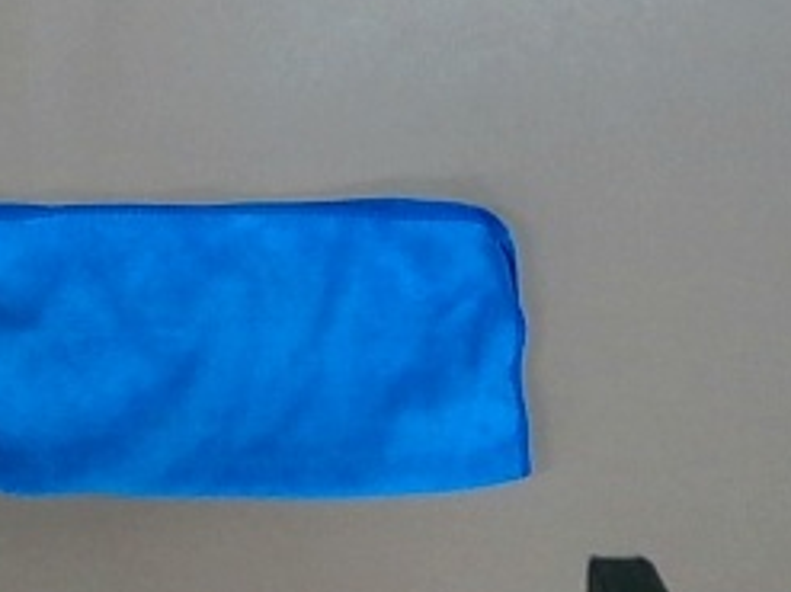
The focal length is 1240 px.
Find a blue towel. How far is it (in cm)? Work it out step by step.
Location: (139, 350)
Endpoints: (211, 493), (219, 205)
Size in pixels = √((219 − 211)² + (493 − 205)²) = 288 px
Physical size ≈ 14.6 cm
Depth = focal length × physical size / size in pixels = 1240 × 14.6 / 288 = 62.9 cm
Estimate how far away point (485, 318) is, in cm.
61.7
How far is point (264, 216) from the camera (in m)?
0.62
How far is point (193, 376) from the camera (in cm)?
62.0
